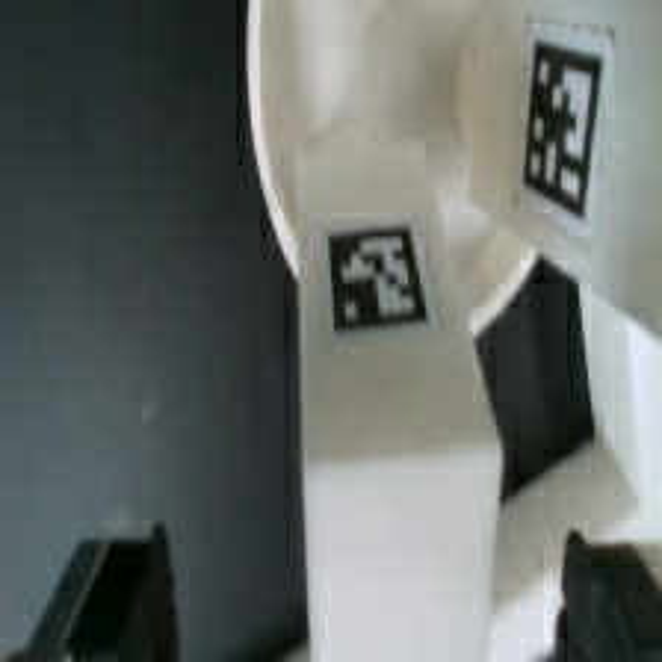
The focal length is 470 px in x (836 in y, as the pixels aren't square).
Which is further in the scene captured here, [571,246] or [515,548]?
[515,548]

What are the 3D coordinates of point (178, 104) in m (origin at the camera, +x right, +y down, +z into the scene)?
(-0.054, -0.042, 0.160)

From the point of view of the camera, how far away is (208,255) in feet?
0.563

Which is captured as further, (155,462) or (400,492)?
(155,462)

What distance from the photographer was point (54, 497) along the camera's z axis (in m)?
0.185

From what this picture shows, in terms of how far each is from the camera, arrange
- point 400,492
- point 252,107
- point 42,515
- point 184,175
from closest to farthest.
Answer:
point 400,492 → point 252,107 → point 184,175 → point 42,515

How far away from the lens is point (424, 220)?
115 millimetres

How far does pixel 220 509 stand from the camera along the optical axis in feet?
0.635

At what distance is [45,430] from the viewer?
0.587 ft

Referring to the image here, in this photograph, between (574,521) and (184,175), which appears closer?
(184,175)

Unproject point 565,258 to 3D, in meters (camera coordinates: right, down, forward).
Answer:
(0.057, -0.009, 0.115)

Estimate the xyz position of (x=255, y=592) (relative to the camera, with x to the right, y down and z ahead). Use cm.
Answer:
(-3.5, 6.5, 20.4)

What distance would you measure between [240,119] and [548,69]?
0.098m

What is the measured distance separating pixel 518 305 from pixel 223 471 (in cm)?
12.6

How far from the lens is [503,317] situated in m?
0.190

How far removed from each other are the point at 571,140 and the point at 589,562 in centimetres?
5.8

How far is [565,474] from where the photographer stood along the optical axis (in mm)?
201

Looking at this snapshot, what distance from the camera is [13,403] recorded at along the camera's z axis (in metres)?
0.175

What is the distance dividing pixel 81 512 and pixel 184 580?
4.3cm

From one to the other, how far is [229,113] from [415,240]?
0.081 metres

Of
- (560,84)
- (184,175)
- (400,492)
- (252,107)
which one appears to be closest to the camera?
(400,492)

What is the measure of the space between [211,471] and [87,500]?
49 mm

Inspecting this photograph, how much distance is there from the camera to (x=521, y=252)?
163 millimetres
